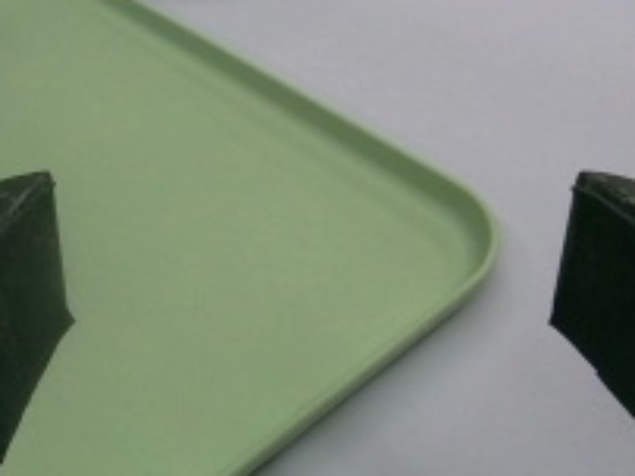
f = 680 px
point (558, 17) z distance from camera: 0.359 m.
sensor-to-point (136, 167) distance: 0.283 m.
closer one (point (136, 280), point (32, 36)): Point (136, 280).
